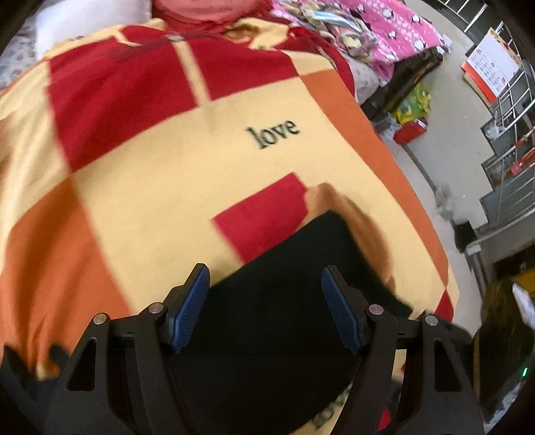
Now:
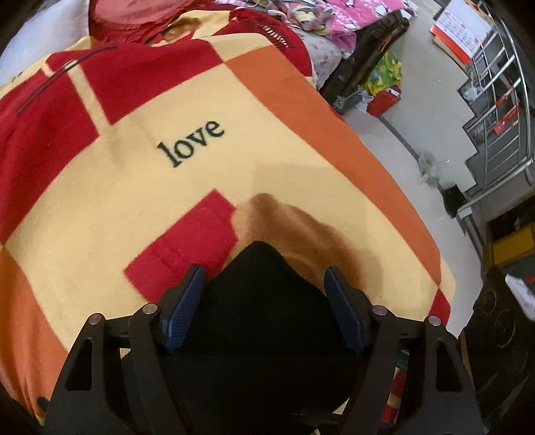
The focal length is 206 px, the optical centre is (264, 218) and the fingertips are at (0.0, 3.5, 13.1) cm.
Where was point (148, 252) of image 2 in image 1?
[235, 208]
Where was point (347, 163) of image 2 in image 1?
[385, 174]
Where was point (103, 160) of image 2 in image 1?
[200, 127]
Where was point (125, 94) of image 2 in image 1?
[224, 79]
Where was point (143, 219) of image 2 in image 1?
[234, 181]
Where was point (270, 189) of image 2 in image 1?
[331, 181]
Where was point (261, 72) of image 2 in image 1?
[326, 90]
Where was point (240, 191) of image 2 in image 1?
[310, 177]
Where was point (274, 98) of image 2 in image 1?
[335, 113]
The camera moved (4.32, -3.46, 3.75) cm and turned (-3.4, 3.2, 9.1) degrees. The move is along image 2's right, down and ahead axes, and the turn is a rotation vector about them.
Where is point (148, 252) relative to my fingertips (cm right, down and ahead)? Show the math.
Same point in image 1: (235, 208)
Lens distortion: too large to triangulate
Depth by eye ~ 11.5 cm
Right of the camera ~ -7.4 cm
Down from the camera ~ 2.2 cm
Offset = (right, down, depth) - fingertips = (-7.4, 2.2, 11.5) - (0.0, 3.5, 13.1) = (-7.4, -1.3, -1.6) cm
Would closing now pinch that exact spot? no
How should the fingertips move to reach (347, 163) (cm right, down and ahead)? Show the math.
Same point in image 1: (385, 174)
Lens distortion: too large to triangulate
Depth by eye ~ 18.3 cm
Right of the camera ~ 8.1 cm
Down from the camera ~ -5.3 cm
Offset = (right, down, depth) - fingertips = (8.1, -5.3, 18.3) - (0.0, 3.5, 13.1) = (8.1, -8.8, 5.2) cm
Would closing now pinch that exact spot? no
